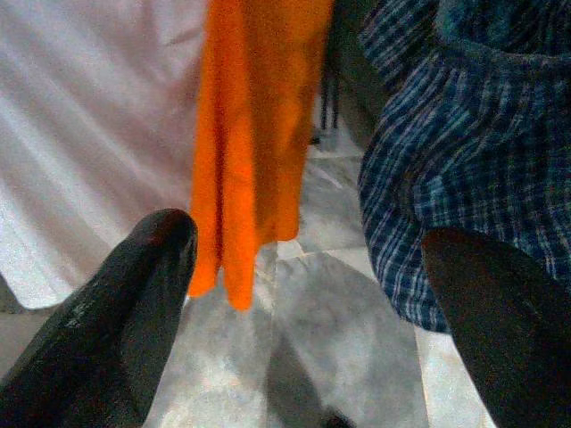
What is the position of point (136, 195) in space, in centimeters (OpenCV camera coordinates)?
(-14.3, -1.6, 33.6)

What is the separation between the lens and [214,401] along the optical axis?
63.0 cm

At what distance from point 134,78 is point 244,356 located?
540 millimetres

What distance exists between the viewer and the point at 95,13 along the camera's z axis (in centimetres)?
24.6

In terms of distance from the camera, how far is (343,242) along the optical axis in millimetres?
847

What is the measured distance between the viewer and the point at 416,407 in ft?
2.194

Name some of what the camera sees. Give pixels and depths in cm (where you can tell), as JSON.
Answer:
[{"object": "plaid cloth", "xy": [464, 170]}, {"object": "orange shirt", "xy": [254, 134]}, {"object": "marble floor", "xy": [303, 349], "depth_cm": 69.9}]

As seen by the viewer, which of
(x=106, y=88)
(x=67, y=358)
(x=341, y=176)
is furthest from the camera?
(x=341, y=176)

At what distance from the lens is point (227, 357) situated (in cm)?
67.4

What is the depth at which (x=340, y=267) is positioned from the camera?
0.809 m

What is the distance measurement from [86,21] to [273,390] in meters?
0.619

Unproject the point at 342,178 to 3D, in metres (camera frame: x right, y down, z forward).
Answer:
(0.138, -0.089, 0.951)

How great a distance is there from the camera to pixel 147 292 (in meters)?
0.067

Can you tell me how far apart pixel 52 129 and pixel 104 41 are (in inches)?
3.00

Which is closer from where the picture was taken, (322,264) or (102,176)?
(102,176)

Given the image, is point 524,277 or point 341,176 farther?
point 341,176

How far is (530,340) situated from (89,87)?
0.955ft

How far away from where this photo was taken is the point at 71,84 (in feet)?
0.796
